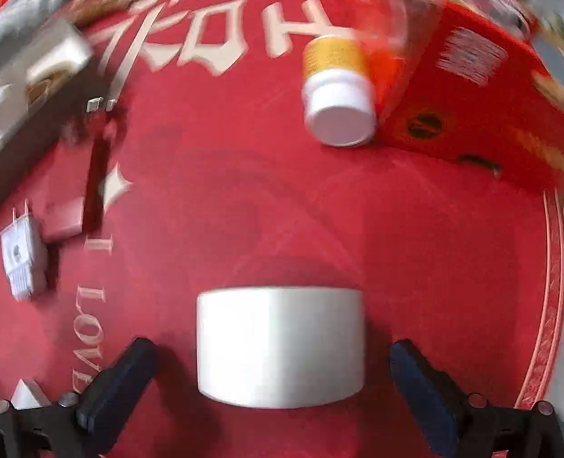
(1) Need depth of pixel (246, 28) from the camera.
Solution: 17.8 cm
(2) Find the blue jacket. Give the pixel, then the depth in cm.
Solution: not found
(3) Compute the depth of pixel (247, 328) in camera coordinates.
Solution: 6.0 cm
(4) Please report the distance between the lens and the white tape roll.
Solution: 5.8 cm
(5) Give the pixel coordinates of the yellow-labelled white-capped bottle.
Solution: (337, 86)
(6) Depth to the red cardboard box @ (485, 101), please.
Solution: 8.9 cm
